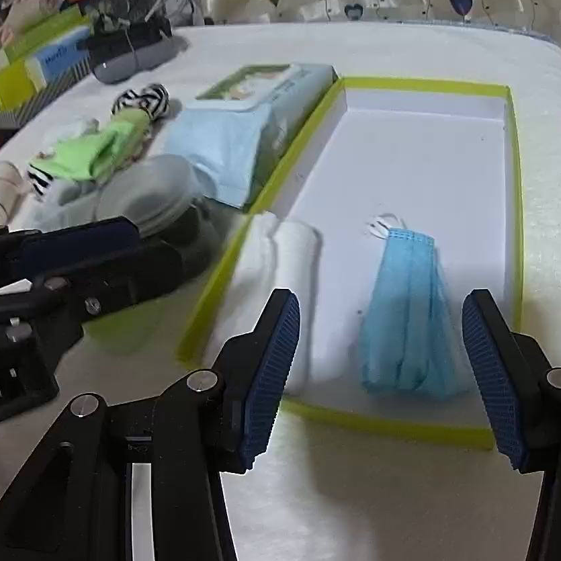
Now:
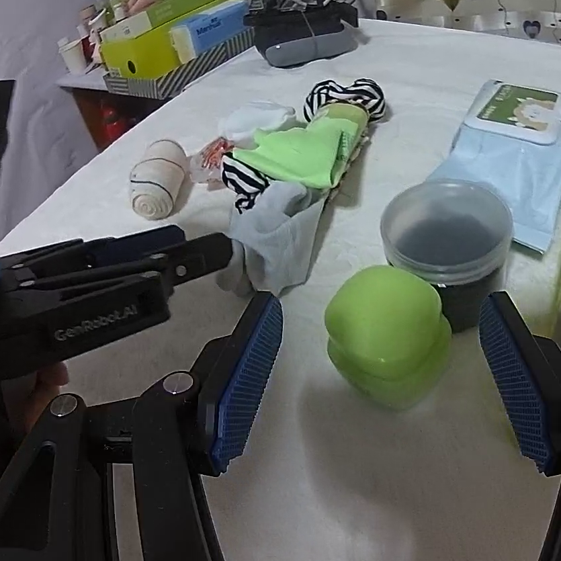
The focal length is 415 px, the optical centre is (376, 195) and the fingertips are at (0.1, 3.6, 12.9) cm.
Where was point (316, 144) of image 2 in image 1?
[90, 144]
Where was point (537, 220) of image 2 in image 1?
[235, 180]
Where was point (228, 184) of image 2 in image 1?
[34, 189]
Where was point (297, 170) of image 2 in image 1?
[71, 168]
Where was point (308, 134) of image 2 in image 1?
[91, 138]
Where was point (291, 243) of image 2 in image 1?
[59, 228]
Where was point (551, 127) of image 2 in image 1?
[258, 94]
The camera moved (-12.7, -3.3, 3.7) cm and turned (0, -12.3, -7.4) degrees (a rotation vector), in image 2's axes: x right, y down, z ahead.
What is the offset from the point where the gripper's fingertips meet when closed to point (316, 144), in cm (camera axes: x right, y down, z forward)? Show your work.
Match in image 1: (90, 144)
Lens distortion: too large to triangulate
Depth ≈ 29.8 cm
Right of the camera ≈ -4.4 cm
Down from the camera ≈ -3.8 cm
From the fingertips = (right, down, depth) - fingertips = (-4.4, -3.8, 29.8) - (0.1, 3.6, 12.9) = (-4.5, -7.4, 16.9) cm
Is that point where the fingertips would close? no
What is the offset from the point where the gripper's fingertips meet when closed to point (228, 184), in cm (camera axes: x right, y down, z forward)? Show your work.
Match in image 1: (34, 189)
Lens distortion: too large to triangulate
Depth ≈ 29.8 cm
Right of the camera ≈ -11.1 cm
Down from the camera ≈ -0.9 cm
From the fingertips = (right, down, depth) - fingertips = (-11.1, -0.9, 29.8) - (0.1, 3.6, 12.9) = (-11.2, -4.5, 16.9) cm
Is that point where the fingertips would close? no
